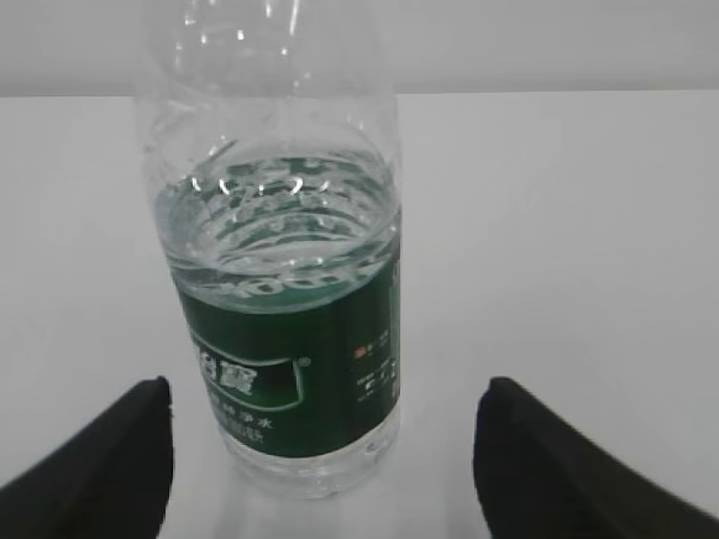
The in-plane displacement between the gripper axis and the bottle amounts to 3 cm to the left and 0 cm up.
